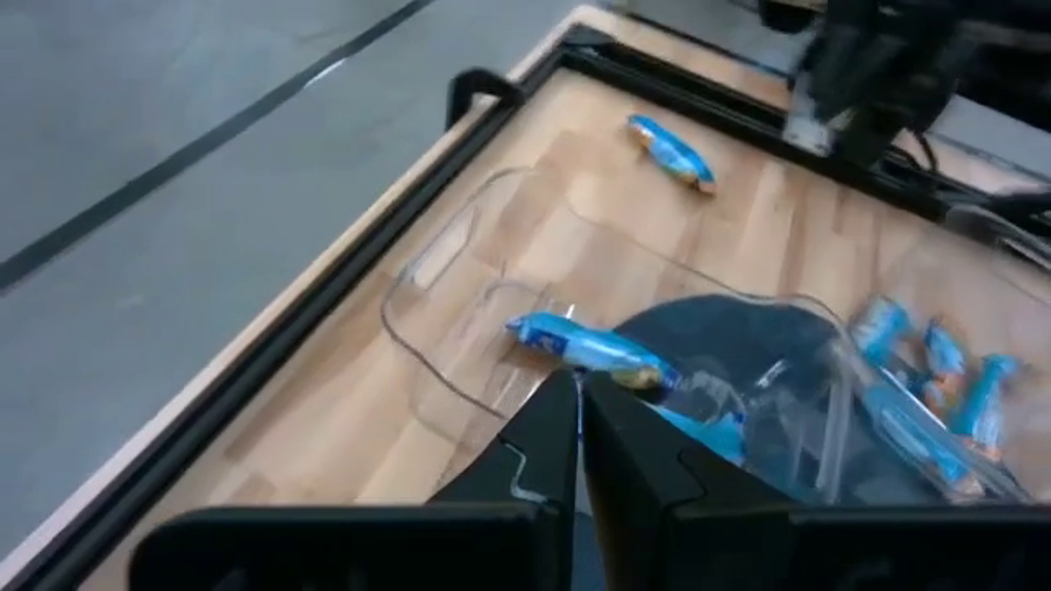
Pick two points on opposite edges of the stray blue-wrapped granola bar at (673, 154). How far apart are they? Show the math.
Actual size ≈ 12.2 cm
Opposite edges: (627, 120), (715, 186)
Size in the image = √((715 - 627)² + (186 - 120)²) = 110 px
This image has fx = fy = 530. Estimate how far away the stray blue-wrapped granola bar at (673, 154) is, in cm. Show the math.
Depth = focal length × actual size / size in the image = 530 × 12.2 / 110 = 58.8 cm
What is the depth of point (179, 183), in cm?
152.4
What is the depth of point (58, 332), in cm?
120.9
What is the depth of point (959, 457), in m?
0.383
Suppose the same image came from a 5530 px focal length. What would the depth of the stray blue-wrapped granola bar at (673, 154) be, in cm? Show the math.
Depth = focal length × actual size / size in the image = 5530 × 12.2 / 110 = 613.3 cm
